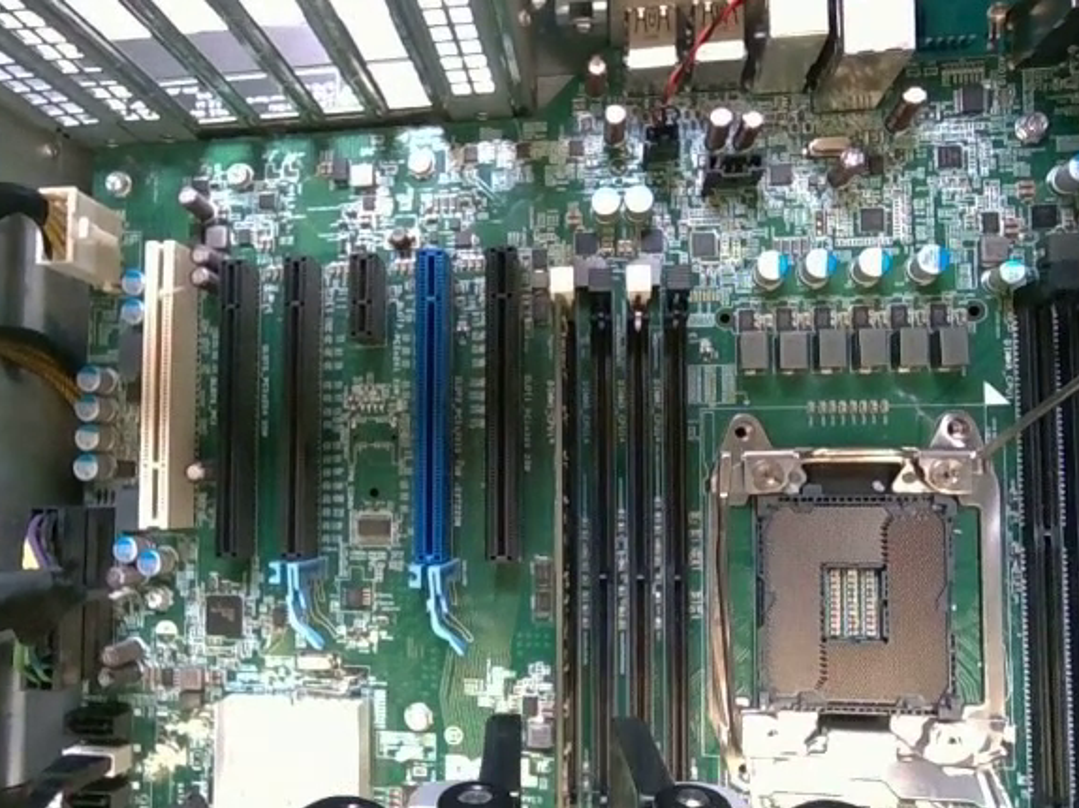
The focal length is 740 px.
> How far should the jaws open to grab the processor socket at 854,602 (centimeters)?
4.9 centimeters
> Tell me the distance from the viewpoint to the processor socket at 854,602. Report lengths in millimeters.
201 millimeters
